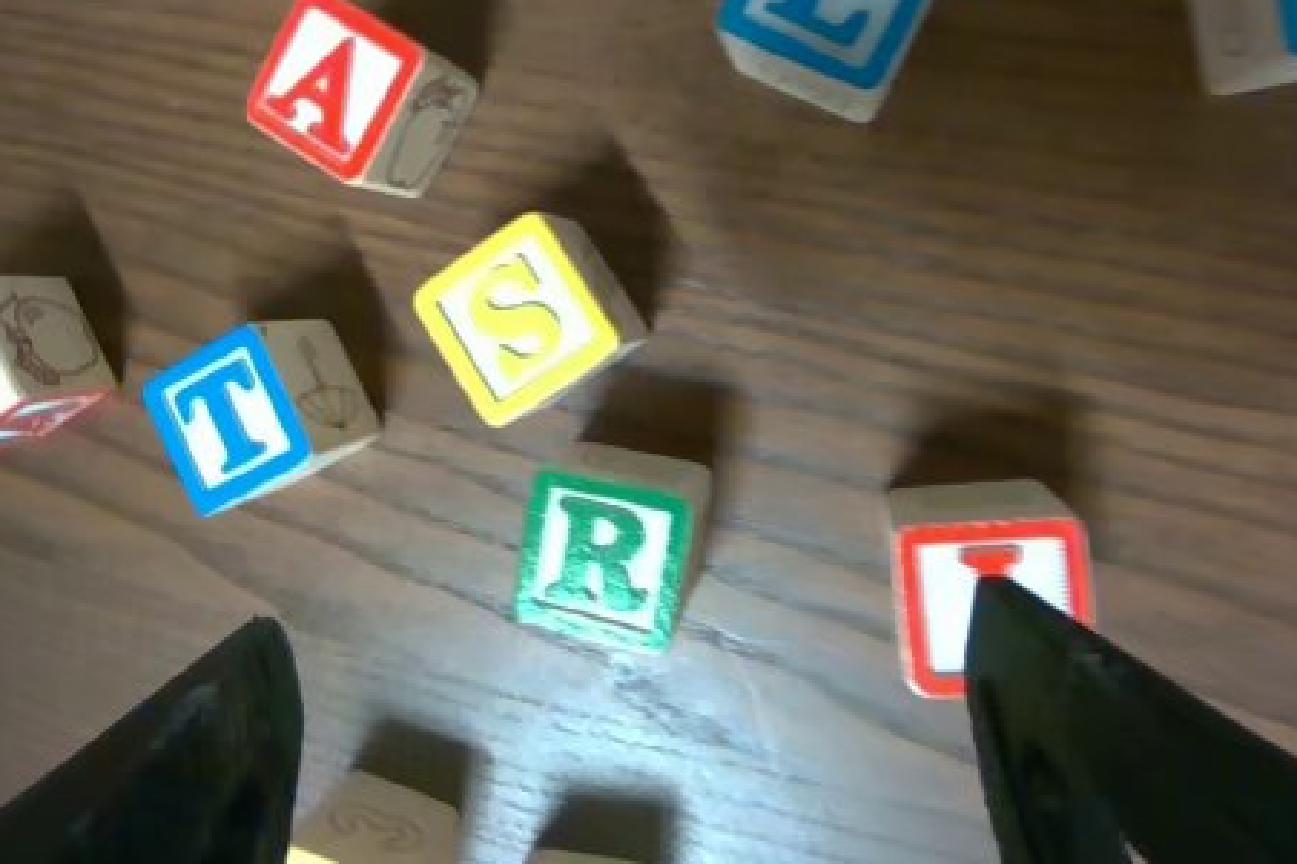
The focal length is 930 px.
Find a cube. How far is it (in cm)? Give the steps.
Position in the image: (362, 101)
Endpoints: (274, 50), (445, 151)
Span in pixels = √((445 - 274)² + (151 - 50)²) = 199 px
True span ≈ 3.8 cm
Depth = focal length · true span / span in pixels = 930 · 3.8 / 199 = 17.8 cm
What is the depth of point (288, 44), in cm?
17.8
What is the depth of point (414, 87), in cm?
17.4
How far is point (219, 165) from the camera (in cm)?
21.7
